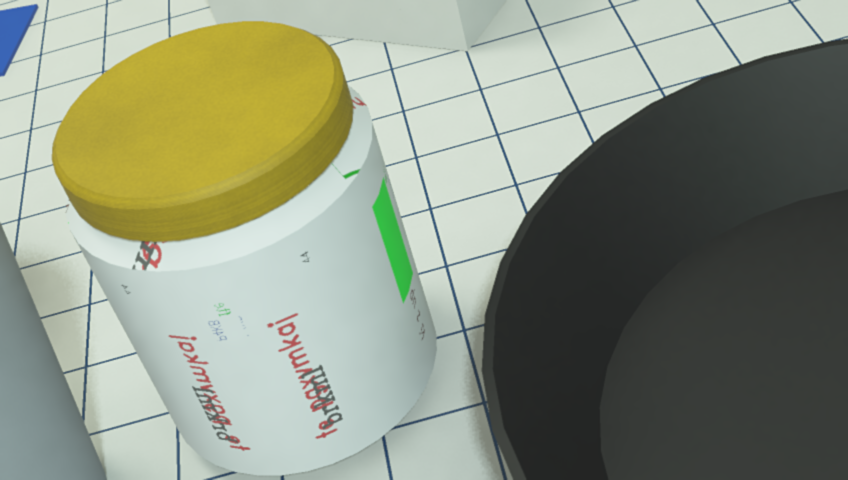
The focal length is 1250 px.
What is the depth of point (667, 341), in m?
0.381
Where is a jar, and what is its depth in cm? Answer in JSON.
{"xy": [250, 244], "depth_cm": 31.6}
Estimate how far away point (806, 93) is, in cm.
40.7
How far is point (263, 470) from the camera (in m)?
0.372
